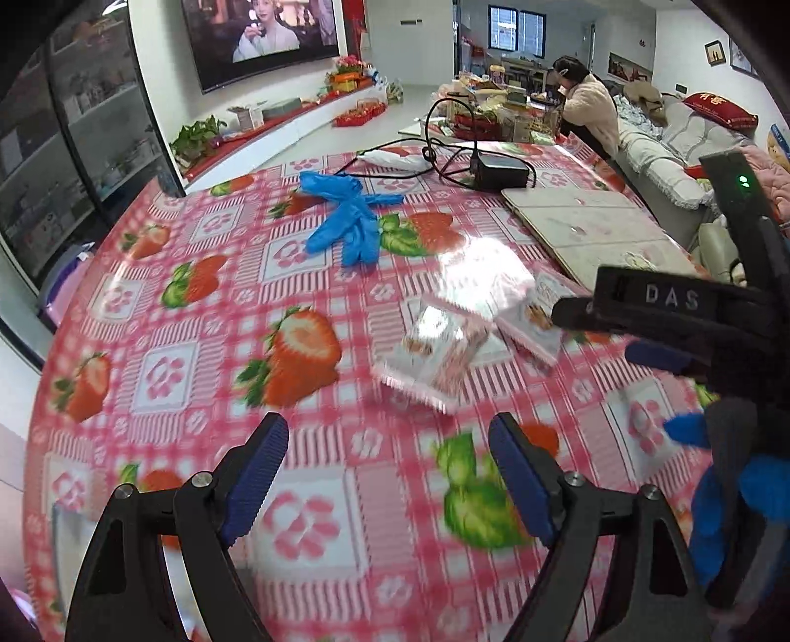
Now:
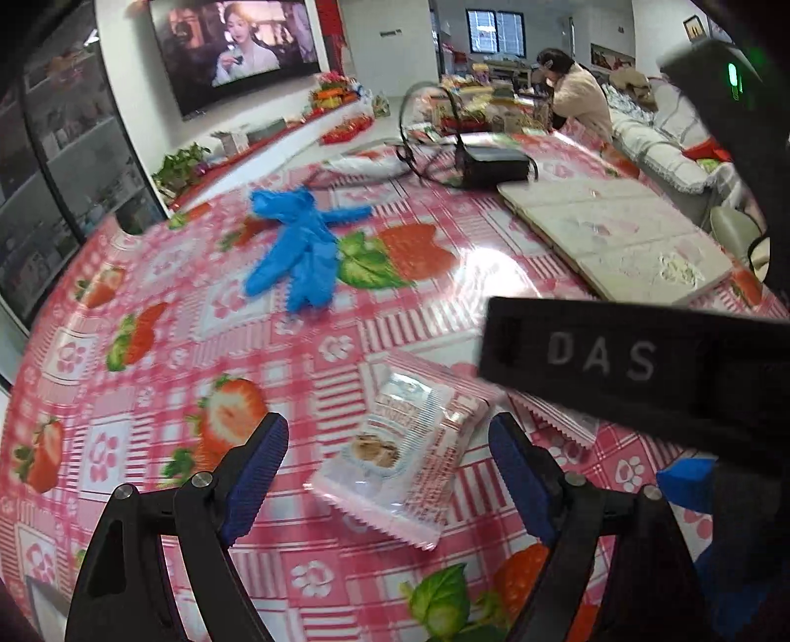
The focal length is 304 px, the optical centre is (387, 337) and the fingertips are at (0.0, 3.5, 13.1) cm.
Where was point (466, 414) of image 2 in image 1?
[472, 332]
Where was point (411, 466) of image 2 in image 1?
[438, 359]
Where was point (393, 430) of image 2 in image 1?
[428, 337]
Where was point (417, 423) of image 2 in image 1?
[442, 335]
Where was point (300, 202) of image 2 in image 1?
[351, 186]
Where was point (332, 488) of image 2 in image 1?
[388, 371]
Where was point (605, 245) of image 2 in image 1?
[580, 241]
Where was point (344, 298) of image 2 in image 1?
[386, 259]
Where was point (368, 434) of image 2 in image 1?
[414, 336]
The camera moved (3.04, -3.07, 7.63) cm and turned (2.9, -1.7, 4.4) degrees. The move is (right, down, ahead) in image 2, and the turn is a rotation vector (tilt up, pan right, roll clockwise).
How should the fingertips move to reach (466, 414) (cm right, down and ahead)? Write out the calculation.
Match in image 1: (472, 332)
Lens distortion: small
Corrected for the turn = (472, 332) rotated by (-2.9, 1.7, -4.4) degrees = (482, 340)
Parallax in y = 340 - 414 = -74 px
Pixels from centre = 340 - 337 = 3 px
Depth = (focal length · move down - pixels from centre · move ahead) / parallax = (304 · (-3.07) - 3 · 7.63) / (-74) = (-933.28 - 22.89) / (-74) = -956.17 / (-74) = 12.9 cm
Right of the camera ≈ 3.5 cm
Down from the camera ≈ 3.4 cm
From the fingertips = (right, down, depth) - fingertips = (3.5, 3.4, 12.9) - (0.0, 3.5, 13.1) = (3.5, -0.1, -0.2) cm
Between the fingers? maybe
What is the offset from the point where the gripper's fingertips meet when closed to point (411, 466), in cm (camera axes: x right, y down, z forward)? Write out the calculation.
Match in image 1: (438, 359)
Lens distortion: too large to triangulate
Depth by eye ≈ 11.2 cm
Right of the camera ≈ 0.9 cm
Down from the camera ≈ 5.1 cm
From the fingertips = (right, down, depth) - fingertips = (0.9, 5.1, 11.2) - (0.0, 3.5, 13.1) = (0.9, 1.6, -1.9) cm
Between the fingers? maybe
